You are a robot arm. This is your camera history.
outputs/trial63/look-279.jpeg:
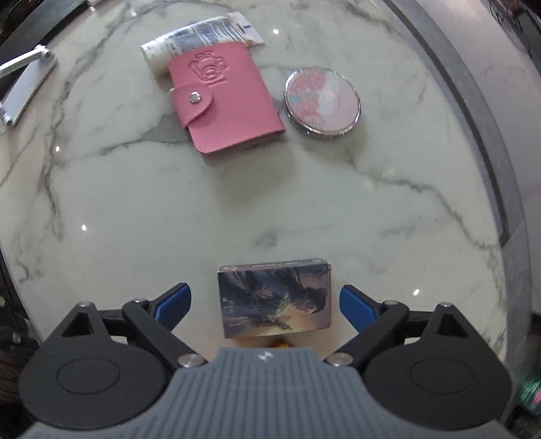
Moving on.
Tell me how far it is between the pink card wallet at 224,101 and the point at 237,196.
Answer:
3.0 inches
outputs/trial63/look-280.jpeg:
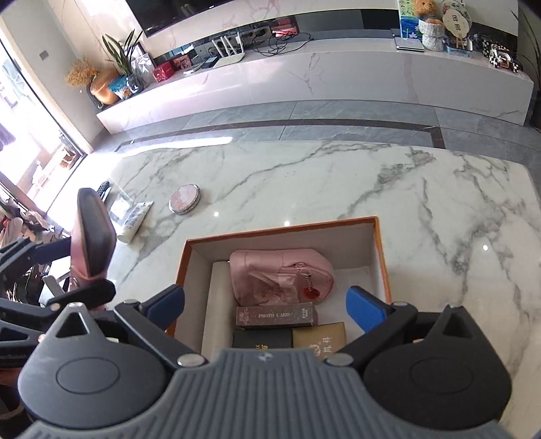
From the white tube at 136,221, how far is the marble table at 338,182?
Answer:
16.3 inches
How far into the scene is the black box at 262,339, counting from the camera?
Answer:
10.7 inches
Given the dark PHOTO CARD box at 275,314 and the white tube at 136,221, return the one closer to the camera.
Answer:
the dark PHOTO CARD box
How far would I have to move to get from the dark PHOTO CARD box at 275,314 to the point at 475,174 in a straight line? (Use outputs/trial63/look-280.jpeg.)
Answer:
16.8 inches
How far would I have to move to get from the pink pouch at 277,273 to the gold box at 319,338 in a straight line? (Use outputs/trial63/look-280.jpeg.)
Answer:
3.4 inches
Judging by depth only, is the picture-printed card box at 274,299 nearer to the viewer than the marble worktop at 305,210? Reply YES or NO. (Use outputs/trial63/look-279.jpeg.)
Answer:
YES
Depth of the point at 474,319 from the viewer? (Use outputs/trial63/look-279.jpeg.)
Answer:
9.5 inches
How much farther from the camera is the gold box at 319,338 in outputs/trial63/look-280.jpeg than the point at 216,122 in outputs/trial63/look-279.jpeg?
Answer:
3.3 inches
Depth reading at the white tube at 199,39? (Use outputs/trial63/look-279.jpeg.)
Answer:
7.1 inches
